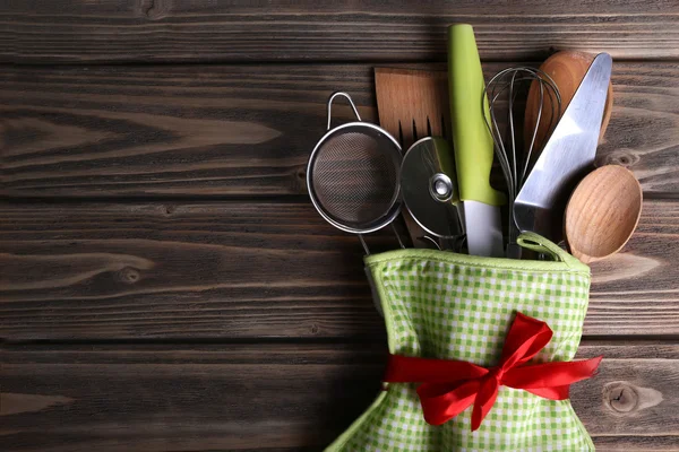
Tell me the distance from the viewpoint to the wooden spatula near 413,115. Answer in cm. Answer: The wooden spatula near 413,115 sits about 74.1 cm away.
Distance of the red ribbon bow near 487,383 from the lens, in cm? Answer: 67.6 cm or so.
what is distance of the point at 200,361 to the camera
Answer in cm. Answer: Somewhere near 77.0 cm.
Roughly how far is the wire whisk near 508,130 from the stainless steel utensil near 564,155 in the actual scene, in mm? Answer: About 53 mm.
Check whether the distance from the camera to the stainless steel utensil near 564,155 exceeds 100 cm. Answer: Nope.
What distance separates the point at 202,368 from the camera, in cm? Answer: The camera is 77.0 cm from the point at 202,368.
